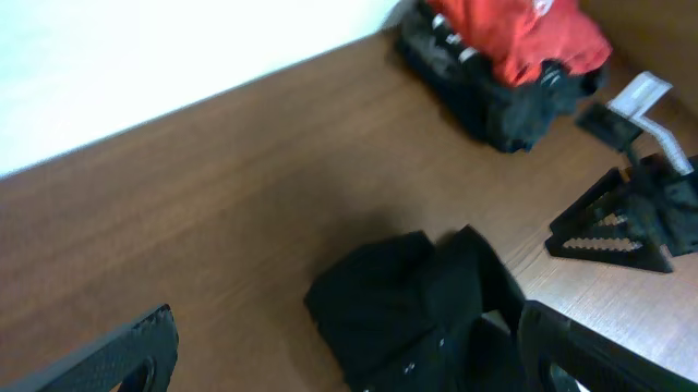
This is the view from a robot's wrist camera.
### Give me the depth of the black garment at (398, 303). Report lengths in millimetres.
Approximately 334 mm

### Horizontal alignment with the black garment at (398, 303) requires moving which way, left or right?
Right

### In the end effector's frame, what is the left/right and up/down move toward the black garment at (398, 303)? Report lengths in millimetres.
46 mm right; 165 mm down

